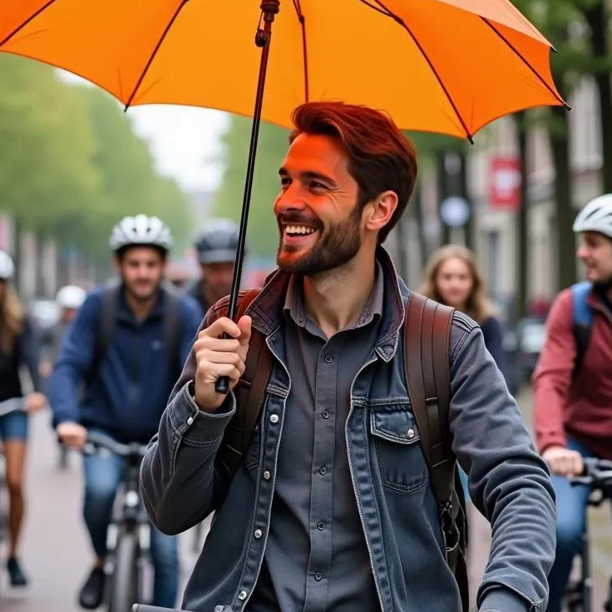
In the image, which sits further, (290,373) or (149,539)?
(149,539)

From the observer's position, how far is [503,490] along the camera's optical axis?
3148 mm

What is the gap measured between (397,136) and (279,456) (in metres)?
0.68

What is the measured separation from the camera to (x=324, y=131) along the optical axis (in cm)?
337

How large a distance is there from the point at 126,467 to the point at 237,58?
331 centimetres

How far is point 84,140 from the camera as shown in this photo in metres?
59.2

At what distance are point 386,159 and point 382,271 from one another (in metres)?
0.23

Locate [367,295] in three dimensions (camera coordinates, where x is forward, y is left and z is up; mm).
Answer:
(3418, -123, 21)

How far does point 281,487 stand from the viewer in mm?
3246

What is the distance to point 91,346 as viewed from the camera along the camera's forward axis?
7284mm

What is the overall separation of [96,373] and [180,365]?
365 millimetres

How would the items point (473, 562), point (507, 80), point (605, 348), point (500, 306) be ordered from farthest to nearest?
point (500, 306) → point (473, 562) → point (605, 348) → point (507, 80)

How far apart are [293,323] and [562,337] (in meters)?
2.80

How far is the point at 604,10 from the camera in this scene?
20138 millimetres

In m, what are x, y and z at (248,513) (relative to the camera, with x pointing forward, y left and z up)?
(3.27, 0.11, -0.40)

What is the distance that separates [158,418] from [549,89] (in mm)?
3914

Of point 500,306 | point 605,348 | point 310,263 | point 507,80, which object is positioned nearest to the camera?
point 310,263

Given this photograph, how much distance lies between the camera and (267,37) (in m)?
3.61

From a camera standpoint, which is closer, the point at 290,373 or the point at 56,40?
the point at 290,373

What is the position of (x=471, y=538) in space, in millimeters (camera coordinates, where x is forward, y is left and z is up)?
(11506, -1115, -1562)

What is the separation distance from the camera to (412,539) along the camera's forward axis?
325cm

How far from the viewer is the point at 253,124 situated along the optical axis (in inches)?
137

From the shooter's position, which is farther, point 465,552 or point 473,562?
point 473,562
